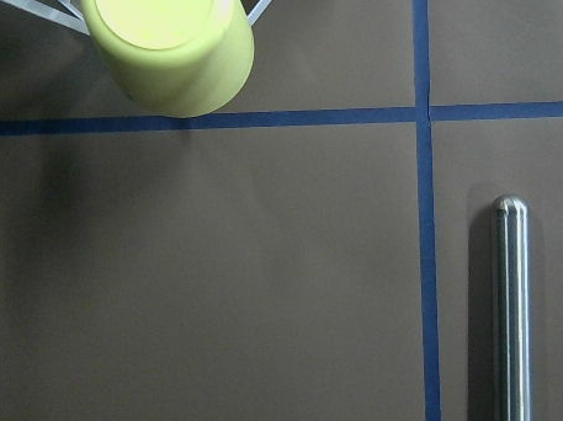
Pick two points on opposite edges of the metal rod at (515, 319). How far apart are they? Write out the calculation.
True size ~ 1.8 cm
Opposite edges: (498, 320), (529, 319)
Apparent size = sqrt((529 - 498)**2 + (320 - 319)**2) = 31 px
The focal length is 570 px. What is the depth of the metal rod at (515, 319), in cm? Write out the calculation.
Distance = focal length * true size / apparent size = 570 * 1.8 / 31 = 33.1 cm
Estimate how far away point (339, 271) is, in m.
0.369
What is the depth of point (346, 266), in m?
0.369
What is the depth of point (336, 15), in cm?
37.1
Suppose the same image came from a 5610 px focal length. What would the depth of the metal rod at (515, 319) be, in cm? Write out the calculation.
Distance = focal length * true size / apparent size = 5610 * 1.8 / 31 = 325.7 cm
